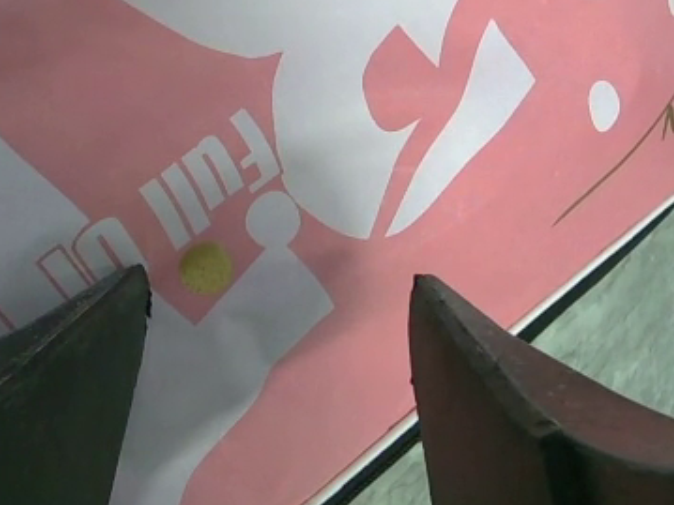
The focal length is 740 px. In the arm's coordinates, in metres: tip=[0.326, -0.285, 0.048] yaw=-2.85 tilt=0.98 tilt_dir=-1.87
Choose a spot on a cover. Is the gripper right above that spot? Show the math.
Cover: at (359, 27)
Where the gripper would land: (216, 270)
Offset right in the picture ≈ 0.037 m
Offset up in the picture ≈ 0.056 m
Picture right, in the arm's axes = (cos(yaw), sin(yaw)) = (cos(-2.85), sin(-2.85)) = (-0.958, -0.287)
Picture up, in the arm's axes = (-sin(yaw), cos(yaw)) = (0.287, -0.958)
Move = offset right · picture right + offset up · picture up = 0.037 · (-0.958, -0.287) + 0.056 · (0.287, -0.958) = (-0.019, -0.064) m
Goal = tip + move = (0.326, -0.285) + (-0.019, -0.064) = (0.307, -0.349) m
Distance to move = √((-0.019)² + (-0.064)²) = 0.067 m
Lined up (within 0.02 m)? 0.067 ≥ 0.02, so no
